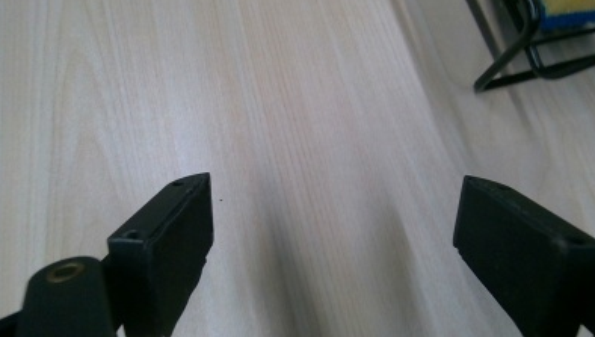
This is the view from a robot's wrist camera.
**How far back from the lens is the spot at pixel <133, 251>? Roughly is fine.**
Approximately 62 millimetres.

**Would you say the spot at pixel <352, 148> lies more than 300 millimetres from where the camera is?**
No.

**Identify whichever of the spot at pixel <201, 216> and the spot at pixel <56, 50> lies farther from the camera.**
Probably the spot at pixel <56, 50>.

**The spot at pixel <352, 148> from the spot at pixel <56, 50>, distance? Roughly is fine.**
About 145 millimetres.

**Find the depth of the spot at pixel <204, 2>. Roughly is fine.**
The depth is 159 millimetres.

